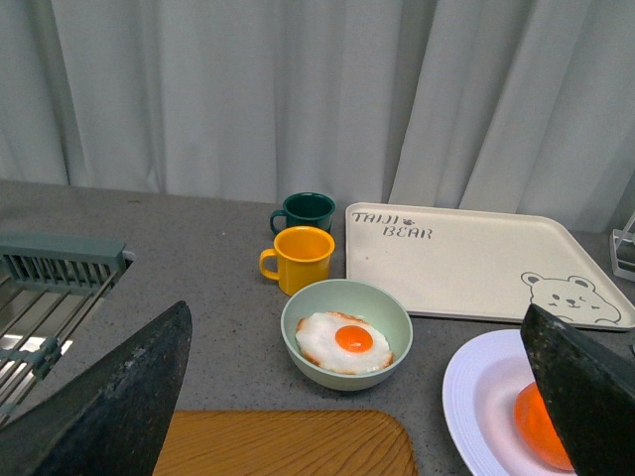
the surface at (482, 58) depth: 23 inches
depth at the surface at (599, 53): 22 inches
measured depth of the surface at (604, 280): 23 inches
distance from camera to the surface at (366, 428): 14 inches
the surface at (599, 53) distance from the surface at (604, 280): 13 inches
